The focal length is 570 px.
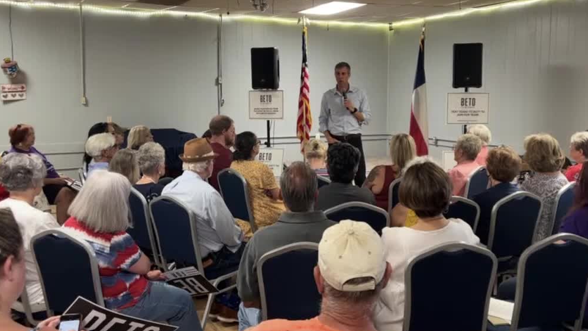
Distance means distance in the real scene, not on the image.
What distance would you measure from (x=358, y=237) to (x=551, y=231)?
10.5 ft

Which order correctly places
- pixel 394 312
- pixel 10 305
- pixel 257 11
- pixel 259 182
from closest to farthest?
1. pixel 10 305
2. pixel 394 312
3. pixel 259 182
4. pixel 257 11

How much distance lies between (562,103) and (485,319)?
6540mm

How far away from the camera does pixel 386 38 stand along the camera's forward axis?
11.9m

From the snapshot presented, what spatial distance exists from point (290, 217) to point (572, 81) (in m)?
6.70

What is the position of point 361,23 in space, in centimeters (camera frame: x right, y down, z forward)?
(138, -289, 1157)

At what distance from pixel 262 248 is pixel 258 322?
39 centimetres

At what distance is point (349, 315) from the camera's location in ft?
4.52

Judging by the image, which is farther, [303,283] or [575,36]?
[575,36]

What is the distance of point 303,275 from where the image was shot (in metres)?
2.46

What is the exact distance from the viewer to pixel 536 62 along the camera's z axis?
8507 mm

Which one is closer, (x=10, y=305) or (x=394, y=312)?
(x=10, y=305)

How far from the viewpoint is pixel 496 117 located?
9.31 m

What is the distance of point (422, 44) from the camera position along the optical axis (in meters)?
7.63

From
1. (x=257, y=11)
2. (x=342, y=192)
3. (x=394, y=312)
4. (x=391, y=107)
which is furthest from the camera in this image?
(x=391, y=107)

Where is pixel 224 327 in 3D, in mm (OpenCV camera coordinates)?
(-467, 1094, 3914)

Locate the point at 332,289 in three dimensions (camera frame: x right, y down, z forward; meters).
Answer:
(0.09, 0.30, 1.39)

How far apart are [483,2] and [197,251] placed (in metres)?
6.90

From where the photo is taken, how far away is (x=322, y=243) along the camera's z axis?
4.70ft

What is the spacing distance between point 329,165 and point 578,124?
550 cm

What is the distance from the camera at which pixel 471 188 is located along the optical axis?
480 cm

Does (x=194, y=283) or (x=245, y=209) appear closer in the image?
(x=194, y=283)

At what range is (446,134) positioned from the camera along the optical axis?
10.5m
